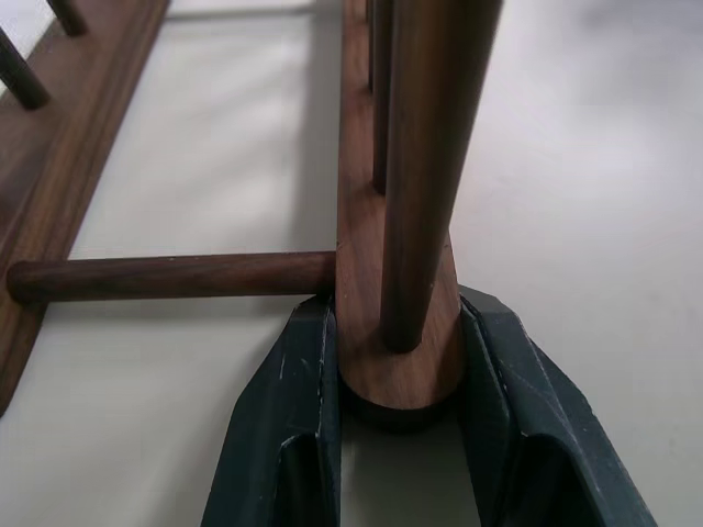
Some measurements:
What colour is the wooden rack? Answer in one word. Brown
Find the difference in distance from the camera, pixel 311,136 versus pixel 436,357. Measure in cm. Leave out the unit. 6.6
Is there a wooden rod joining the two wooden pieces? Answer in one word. Yes
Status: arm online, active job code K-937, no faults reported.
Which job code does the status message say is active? The active job code is K-937.
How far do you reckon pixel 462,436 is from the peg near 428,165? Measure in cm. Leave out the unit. 5.6
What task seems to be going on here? The gripper seems to be grasping or moving a wooden rack by one end.
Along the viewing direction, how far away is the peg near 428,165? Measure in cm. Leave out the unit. 5.1
